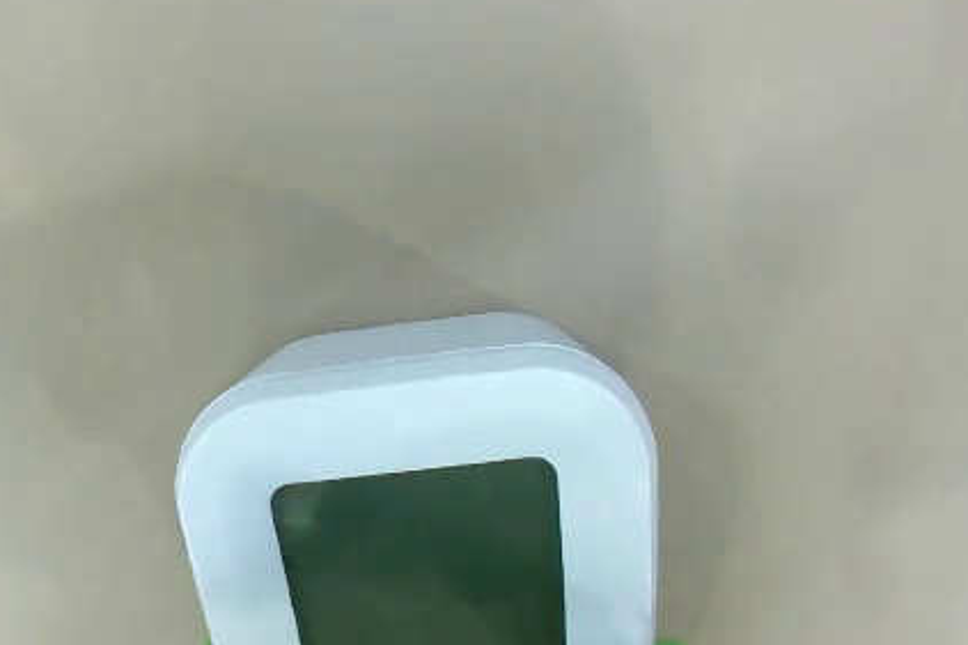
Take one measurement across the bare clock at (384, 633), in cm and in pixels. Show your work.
True size: about 5.9 cm
Edges: (212, 633), (652, 633)
Size in the image = 652 - 212 = 440 px
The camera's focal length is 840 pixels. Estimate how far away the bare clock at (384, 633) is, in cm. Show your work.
Distance from the camera = focal length * true size / size in the image = 840 * 5.9 / 440 = 11.3 cm
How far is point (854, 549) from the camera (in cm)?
13.5
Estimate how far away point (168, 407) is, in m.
0.14
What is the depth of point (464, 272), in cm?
13.0
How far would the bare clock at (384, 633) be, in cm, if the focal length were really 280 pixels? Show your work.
Distance from the camera = focal length * true size / size in the image = 280 * 5.9 / 440 = 3.8 cm
